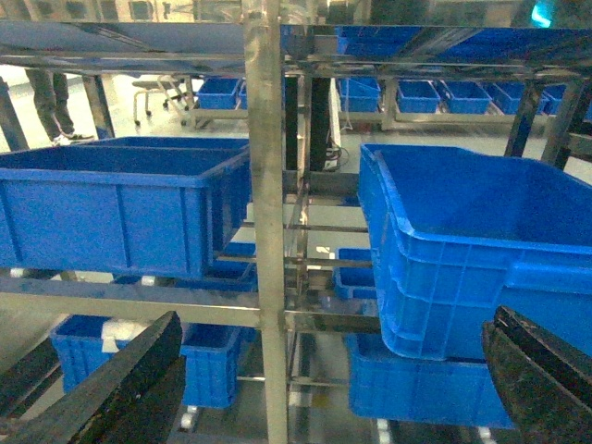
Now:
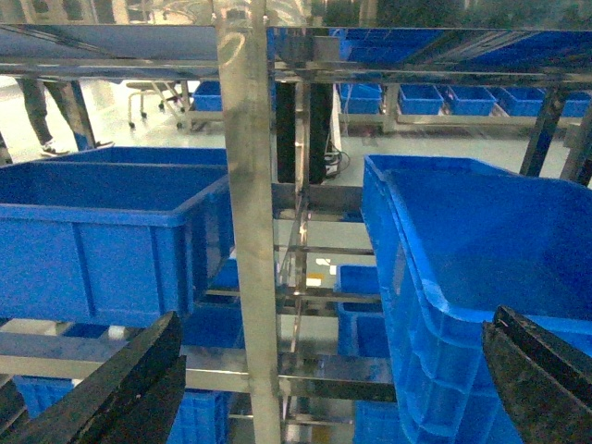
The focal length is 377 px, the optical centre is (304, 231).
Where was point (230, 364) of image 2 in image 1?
[245, 303]
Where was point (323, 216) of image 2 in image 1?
[323, 201]
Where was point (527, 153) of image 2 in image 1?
[509, 142]
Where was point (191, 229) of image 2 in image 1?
[212, 195]
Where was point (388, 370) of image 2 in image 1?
[376, 307]
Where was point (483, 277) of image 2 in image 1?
hidden
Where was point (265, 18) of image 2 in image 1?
[278, 17]
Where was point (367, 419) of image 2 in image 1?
[361, 370]
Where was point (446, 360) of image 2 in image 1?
[414, 275]
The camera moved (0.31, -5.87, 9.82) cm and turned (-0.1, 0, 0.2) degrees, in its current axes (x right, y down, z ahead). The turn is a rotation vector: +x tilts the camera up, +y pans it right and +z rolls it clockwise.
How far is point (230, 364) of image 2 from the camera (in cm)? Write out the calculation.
Match in image 1: (245, 303)
Lens distortion: small
Without the rotation = (245, 303) rotated by (0.1, 0, -0.2) degrees = (245, 303)
Disparity in y = 303 − 364 = -61 px
Pixels from centre = 303 − 231 = 72 px
Depth = (focal length × move down − pixels from centre × move ahead) ÷ disparity = (377 × (-5.87) − 72 × 9.82) ÷ (-61) = (-2212.99 − 707.04) ÷ (-61) = -2920.03 ÷ (-61) = 47.9 cm
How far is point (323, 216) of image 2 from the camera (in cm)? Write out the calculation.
Match in image 1: (323, 201)
Lens distortion: small
Without the rotation = (323, 201) rotated by (0.1, 0, -0.2) degrees = (323, 200)
Disparity in y = 200 − 216 = -16 px
Pixels from centre = 200 − 231 = -31 px
Depth = (focal length × move down − pixels from centre × move ahead) ÷ disparity = (377 × (-5.87) − (-31) × 9.82) ÷ (-16) = (-2212.99 − (-304.42)) ÷ (-16) = -1908.57 ÷ (-16) = 119.3 cm
